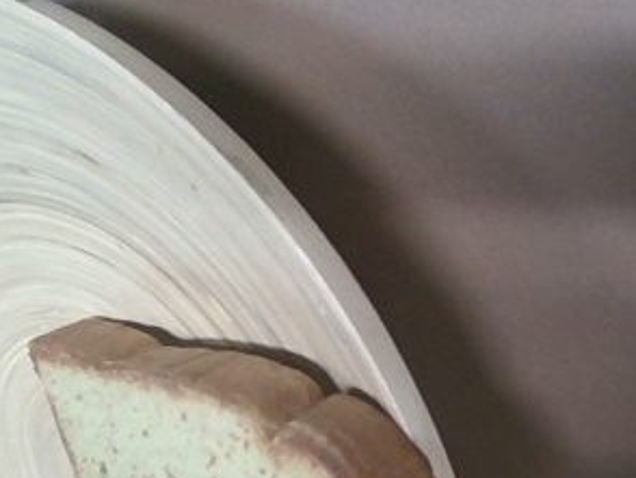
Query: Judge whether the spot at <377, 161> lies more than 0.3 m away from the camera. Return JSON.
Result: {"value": false}
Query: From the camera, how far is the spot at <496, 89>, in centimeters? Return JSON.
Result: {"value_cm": 18}
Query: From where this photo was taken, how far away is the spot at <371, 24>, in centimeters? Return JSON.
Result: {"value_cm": 19}
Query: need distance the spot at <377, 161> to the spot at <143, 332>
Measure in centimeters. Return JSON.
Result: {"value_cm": 7}
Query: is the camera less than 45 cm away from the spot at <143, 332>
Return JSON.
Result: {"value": true}
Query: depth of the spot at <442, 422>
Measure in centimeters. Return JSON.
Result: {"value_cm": 20}
